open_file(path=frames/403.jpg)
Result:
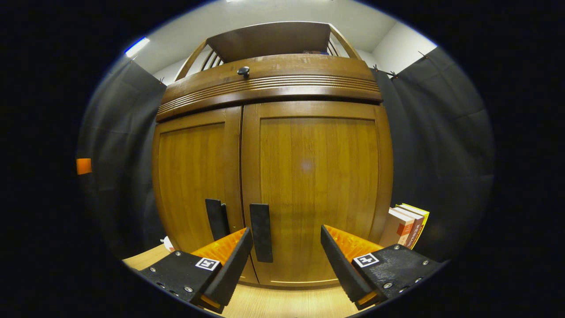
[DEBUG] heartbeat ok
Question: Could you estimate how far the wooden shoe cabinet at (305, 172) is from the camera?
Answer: The wooden shoe cabinet at (305, 172) lies at roughly 9.8 inches from the camera.

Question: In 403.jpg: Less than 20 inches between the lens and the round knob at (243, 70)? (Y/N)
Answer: Y

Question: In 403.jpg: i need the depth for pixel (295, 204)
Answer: By my estimate, pixel (295, 204) is 9.8 inches from the camera.

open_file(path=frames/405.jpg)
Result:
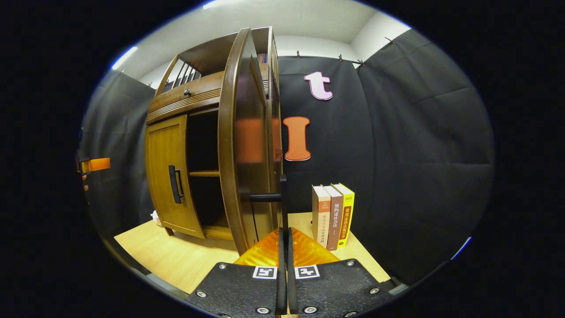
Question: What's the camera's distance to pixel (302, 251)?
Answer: Relative to the camera, pixel (302, 251) sits at a depth of 3.4 inches.

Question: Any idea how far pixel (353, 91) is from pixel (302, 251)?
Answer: The estimated distance from pixel (302, 251) to pixel (353, 91) is 48.6 inches.

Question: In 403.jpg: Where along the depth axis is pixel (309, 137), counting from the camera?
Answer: The camera sees pixel (309, 137) at a depth of 9.7 inches.

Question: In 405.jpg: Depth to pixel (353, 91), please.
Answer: The distance between the lens and pixel (353, 91) is 35.9 inches.

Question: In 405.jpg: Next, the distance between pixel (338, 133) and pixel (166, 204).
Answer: As the crow flies, pixel (338, 133) to pixel (166, 204) is 44.2 inches.

